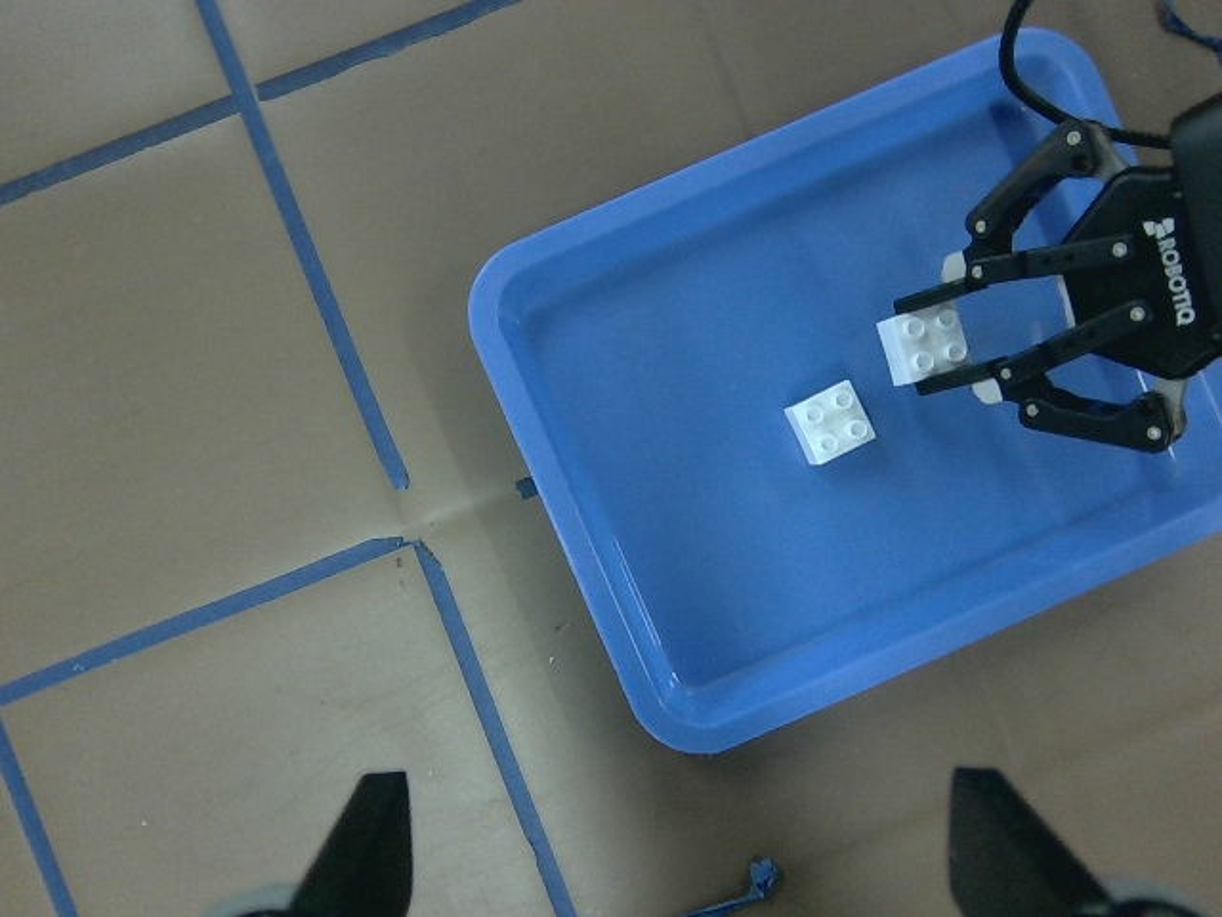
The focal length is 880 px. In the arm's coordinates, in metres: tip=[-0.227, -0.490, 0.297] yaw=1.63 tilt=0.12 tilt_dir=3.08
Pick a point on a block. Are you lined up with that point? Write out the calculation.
Block: at (829, 421)
Where the gripper would land: (632, 578)
Error right in the picture ≈ 0.099 m
Error up in the picture ≈ 0.080 m
Picture right, in the arm's axes = (cos(yaw), sin(yaw)) = (cos(1.63), sin(1.63)) = (-0.059, 0.998)
Picture up, in the arm's axes = (-sin(yaw), cos(yaw)) = (-0.998, -0.059)
Move = error right × picture right + error up × picture up = 0.099 × (-0.059, 0.998) + 0.080 × (-0.998, -0.059) = (-0.086, 0.094) m
New position = tip + move = (-0.227, -0.490) + (-0.086, 0.094) = (-0.313, -0.396) m
Distance to move = √((-0.086)² + 0.094²) = 0.127 m
Lined up (within 0.02 m)? 0.127 ≥ 0.02, so no
